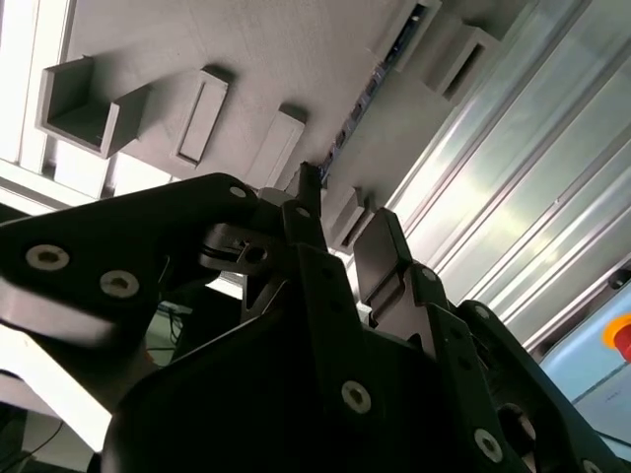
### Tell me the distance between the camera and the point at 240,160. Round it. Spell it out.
ten inches

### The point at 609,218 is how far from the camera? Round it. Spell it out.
eleven inches

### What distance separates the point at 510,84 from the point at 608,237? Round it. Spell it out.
six inches

